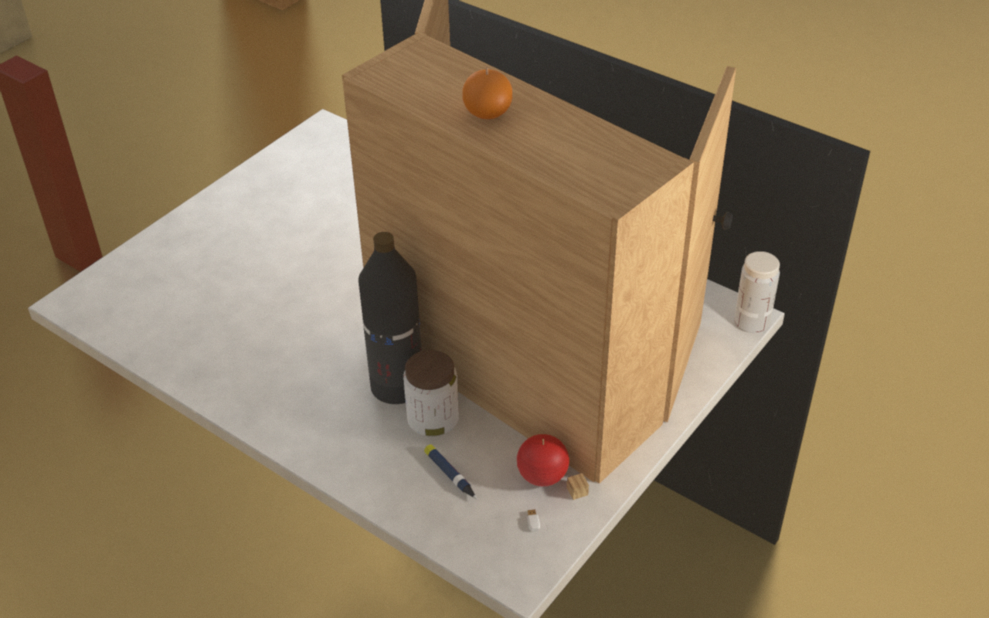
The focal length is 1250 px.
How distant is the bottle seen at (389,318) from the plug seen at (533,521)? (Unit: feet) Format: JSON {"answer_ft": 1.2}
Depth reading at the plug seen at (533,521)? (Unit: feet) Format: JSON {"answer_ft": 6.0}
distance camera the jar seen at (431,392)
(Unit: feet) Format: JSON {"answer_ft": 6.2}
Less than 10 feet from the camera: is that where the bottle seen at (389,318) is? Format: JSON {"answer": true}
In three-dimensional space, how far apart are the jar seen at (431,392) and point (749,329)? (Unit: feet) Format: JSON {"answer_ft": 1.9}
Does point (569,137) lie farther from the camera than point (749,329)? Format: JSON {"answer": false}
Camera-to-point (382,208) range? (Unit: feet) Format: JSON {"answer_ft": 6.2}
